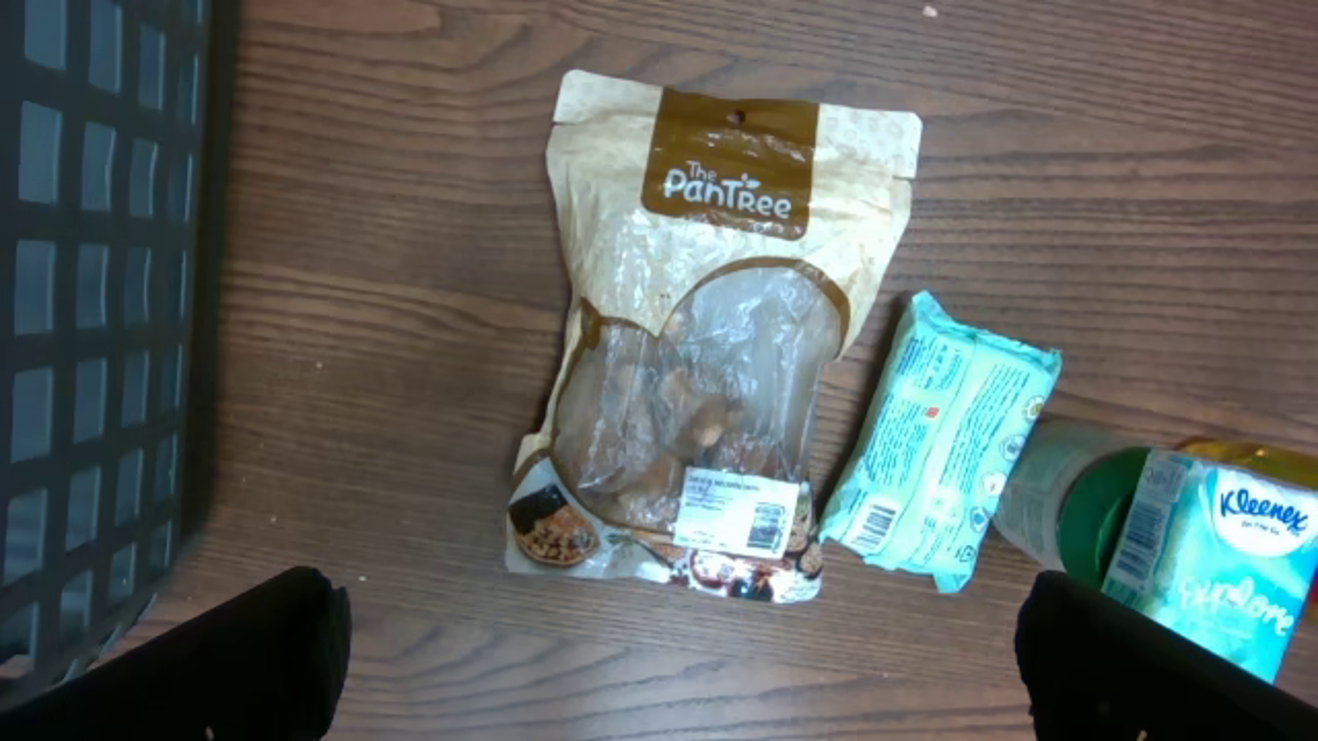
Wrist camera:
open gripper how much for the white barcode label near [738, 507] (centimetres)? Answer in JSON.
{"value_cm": 4.9}
